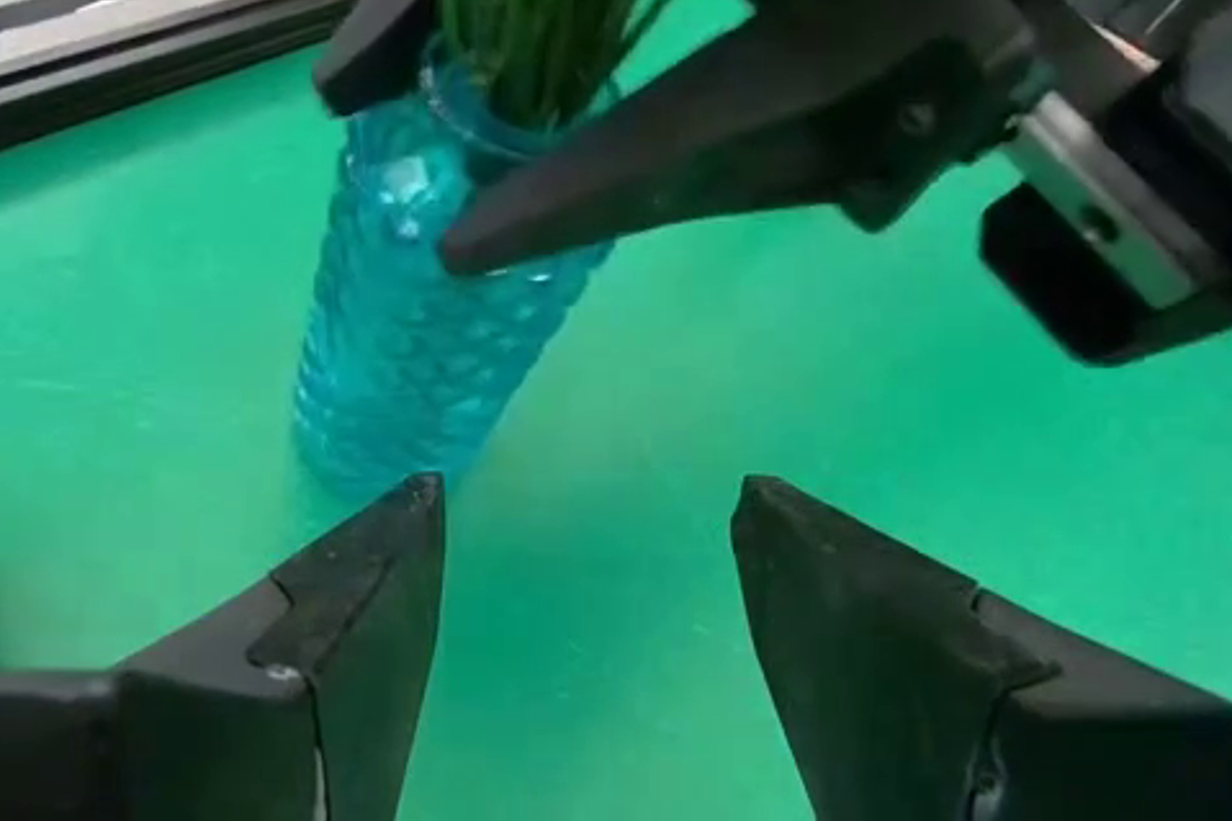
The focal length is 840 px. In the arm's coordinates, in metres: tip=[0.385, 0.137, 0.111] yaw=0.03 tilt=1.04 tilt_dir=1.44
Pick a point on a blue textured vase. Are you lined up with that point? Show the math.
Blue textured vase: pixel (423, 304)
Going straight down, the gripper lands at: (414, 738)
Gap right in the image ≈ -0.018 m
Gap up in the image ≈ 0.053 m
Image right, in the arm's axes = (cos(yaw), sin(yaw)) = (cos(0.03), sin(0.03)) = (1.000, 0.030)
Image up, in the arm's axes = (-sin(yaw), cos(yaw)) = (-0.030, 1.000)
Move = gap right · image right + gap up · image up = -0.018 · (1.000, 0.030) + 0.053 · (-0.030, 1.000) = (-0.020, 0.052) m
Target = tip + move = (0.385, 0.137) + (-0.020, 0.052) = (0.365, 0.189) m
Distance to move = √((-0.020)² + 0.052²) = 0.056 m
Lined up (within 0.02 m)? 0.056 ≥ 0.02, so no
